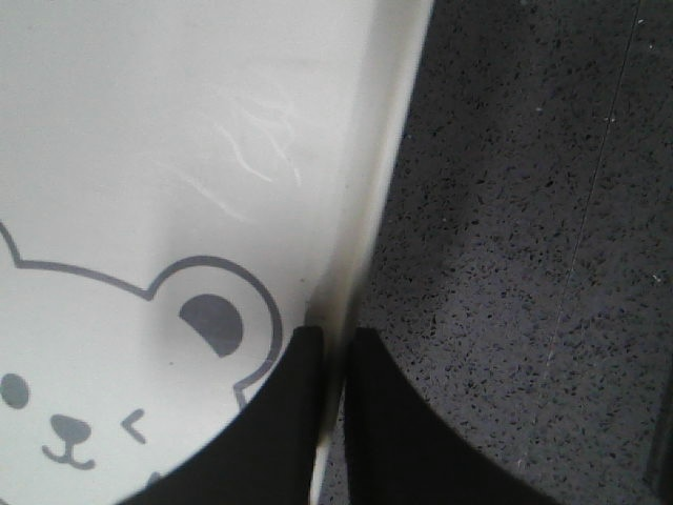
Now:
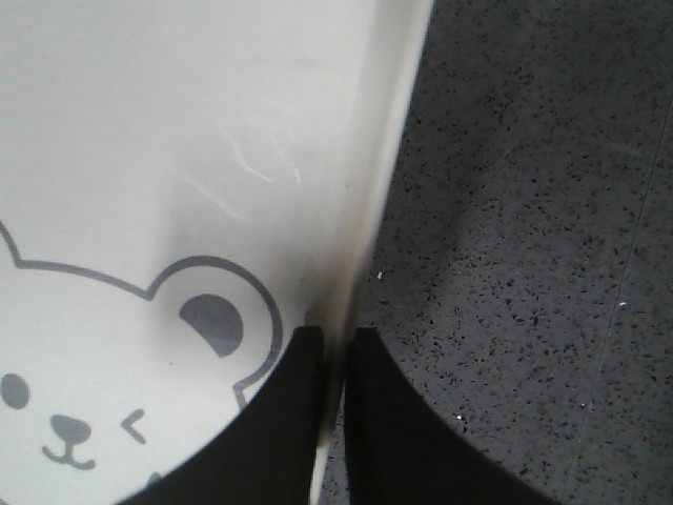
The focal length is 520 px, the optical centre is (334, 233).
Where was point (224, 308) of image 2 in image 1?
moved
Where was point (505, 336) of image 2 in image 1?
[528, 70]
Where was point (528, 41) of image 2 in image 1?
out of view
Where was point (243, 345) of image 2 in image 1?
moved
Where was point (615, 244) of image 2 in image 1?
out of view
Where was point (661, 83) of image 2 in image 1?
out of view
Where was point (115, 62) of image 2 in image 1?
out of view
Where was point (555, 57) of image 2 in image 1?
out of view
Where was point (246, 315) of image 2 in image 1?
moved
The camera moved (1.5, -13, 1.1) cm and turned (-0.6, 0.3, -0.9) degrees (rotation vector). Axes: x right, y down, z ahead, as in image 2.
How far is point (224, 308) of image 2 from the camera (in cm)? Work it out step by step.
Same point in image 1: it moved, so can't triangulate
Depth by eye ≈ 13.3 cm
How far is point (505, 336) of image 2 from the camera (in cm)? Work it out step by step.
Same point in image 1: (528, 70)
Lens distortion: small
Corrected for the turn = (528, 70) rotated by (0.6, -0.3, 0.9) degrees = (528, 67)
Shift in y = 67 - 336 = -269 px
Pixels from centre = 67 - 233 = -166 px
Depth = (focal length × move down - pixels from centre × move ahead) / shift = (520 × (-13) - (-166) × 1.1) / (-269) = (-6760 - (-182.6)) / (-269) = -6577.4 / (-269) = 24.5 cm
